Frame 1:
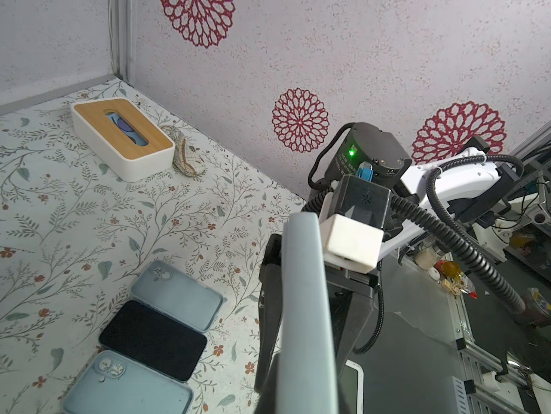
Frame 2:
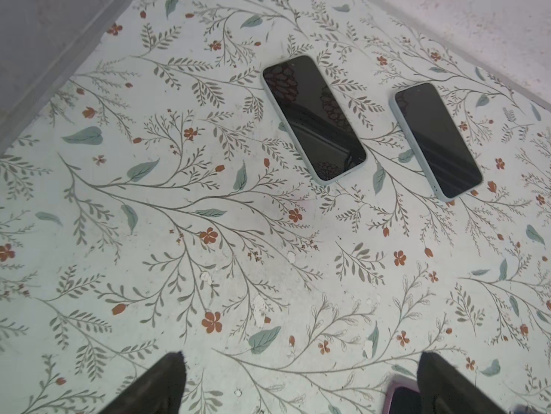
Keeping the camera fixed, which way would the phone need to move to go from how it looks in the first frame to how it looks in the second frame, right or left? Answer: right
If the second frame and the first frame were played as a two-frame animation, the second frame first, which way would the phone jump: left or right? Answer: left
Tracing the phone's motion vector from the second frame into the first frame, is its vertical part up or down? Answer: down
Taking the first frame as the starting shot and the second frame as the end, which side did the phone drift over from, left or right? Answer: left
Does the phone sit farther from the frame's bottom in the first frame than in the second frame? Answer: no
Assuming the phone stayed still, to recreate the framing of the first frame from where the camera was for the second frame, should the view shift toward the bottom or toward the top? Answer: toward the top
